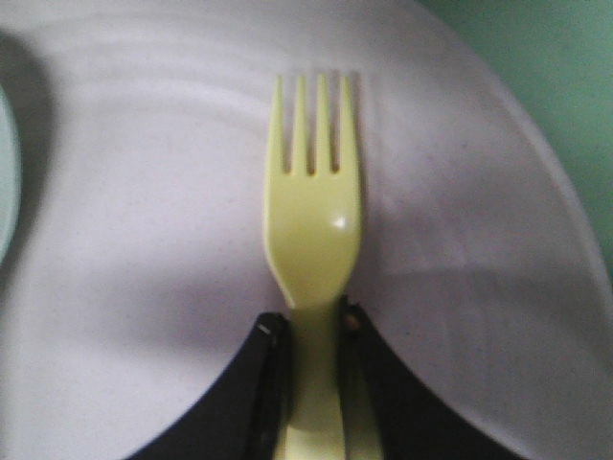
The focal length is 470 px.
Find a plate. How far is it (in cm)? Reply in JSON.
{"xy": [139, 285], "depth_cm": 13.1}
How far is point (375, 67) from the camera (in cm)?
11.4
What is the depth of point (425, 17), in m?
0.110
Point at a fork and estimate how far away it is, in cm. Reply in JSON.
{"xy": [311, 195], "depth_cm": 11.6}
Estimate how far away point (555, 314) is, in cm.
11.1
